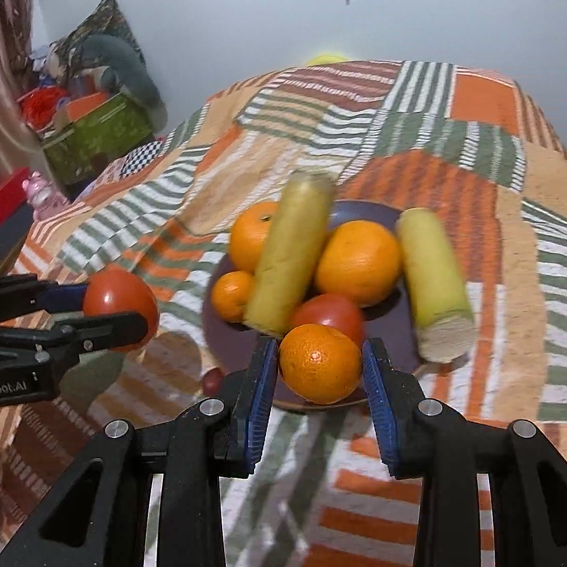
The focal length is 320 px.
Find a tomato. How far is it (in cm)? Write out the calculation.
Pixel: (336, 311)
Edges: (299, 307), (363, 325)
Span in the image = √((363 - 299)² + (325 - 307)²) = 66 px
Actual span ≈ 4.0 cm
Depth = focal length · actual span / span in the image = 320 · 4.0 / 66 = 19.4 cm
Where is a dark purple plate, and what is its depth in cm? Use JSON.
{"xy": [230, 344], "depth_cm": 22.0}
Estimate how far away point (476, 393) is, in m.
0.172
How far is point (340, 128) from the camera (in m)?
0.432
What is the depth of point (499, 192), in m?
0.324
